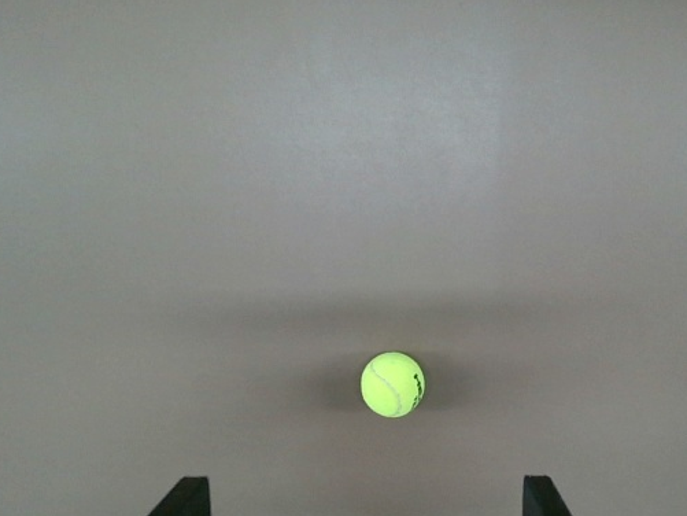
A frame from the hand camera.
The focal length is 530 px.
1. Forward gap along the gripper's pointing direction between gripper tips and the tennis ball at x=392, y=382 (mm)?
Around 347 mm forward.
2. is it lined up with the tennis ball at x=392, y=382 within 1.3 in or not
nope
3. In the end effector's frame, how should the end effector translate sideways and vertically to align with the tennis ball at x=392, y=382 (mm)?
The gripper should go 1 mm right and 62 mm down.
